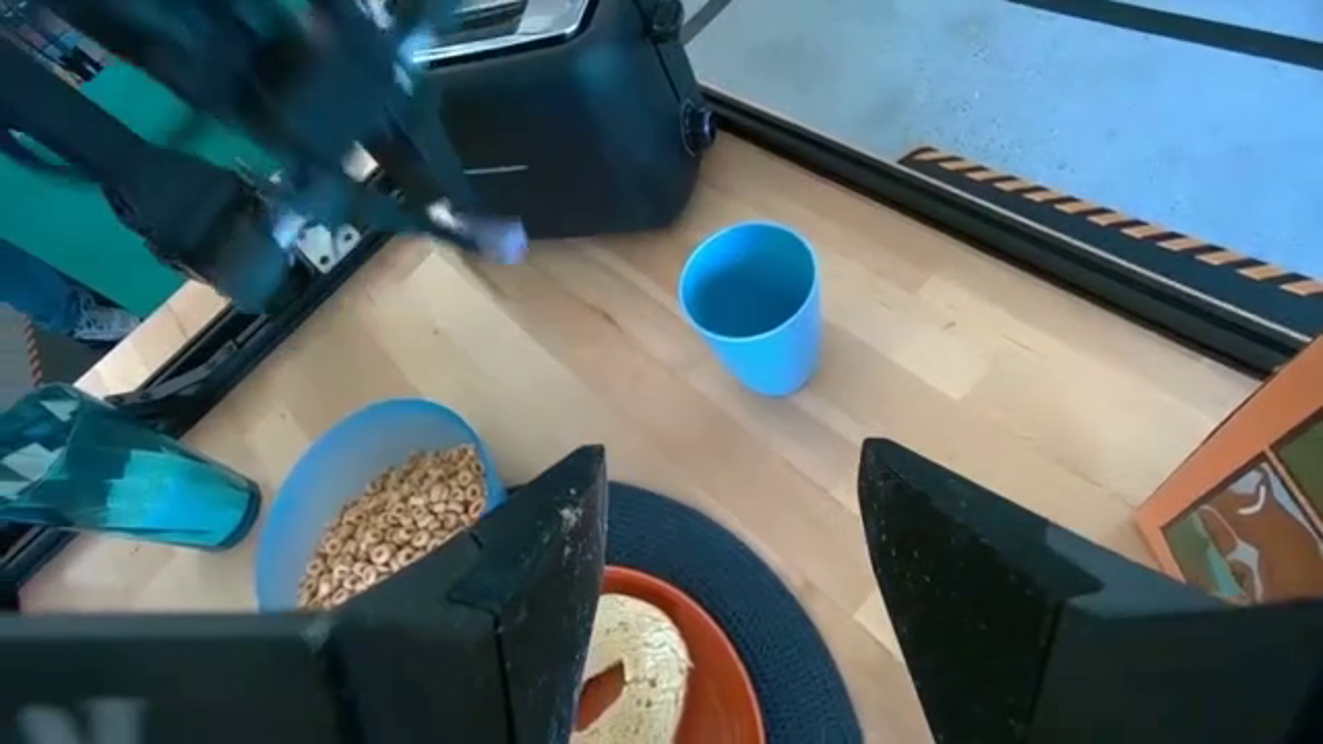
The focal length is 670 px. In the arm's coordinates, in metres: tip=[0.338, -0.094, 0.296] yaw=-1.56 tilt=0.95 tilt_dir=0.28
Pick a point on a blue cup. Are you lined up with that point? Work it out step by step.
Blue cup: at (751, 308)
Spot straight below the gripper: (878, 684)
Gap right in the image ≈ -0.042 m
Gap up in the image ≈ 0.217 m
Image right, in the arm's axes = (cos(yaw), sin(yaw)) = (cos(-1.56), sin(-1.56)) = (0.011, -1.000)
Image up, in the arm's axes = (-sin(yaw), cos(yaw)) = (1.000, 0.011)
Move = gap right × image right + gap up × image up = -0.042 × (0.011, -1.000) + 0.217 × (1.000, 0.011) = (0.217, 0.044) m
Goal = tip + move = (0.338, -0.094) + (0.217, 0.044) = (0.555, -0.050) m
Length of the move = √(0.217² + 0.044²) = 0.221 m
Lined up (within 0.02 m)? 0.221 ≥ 0.02, so no
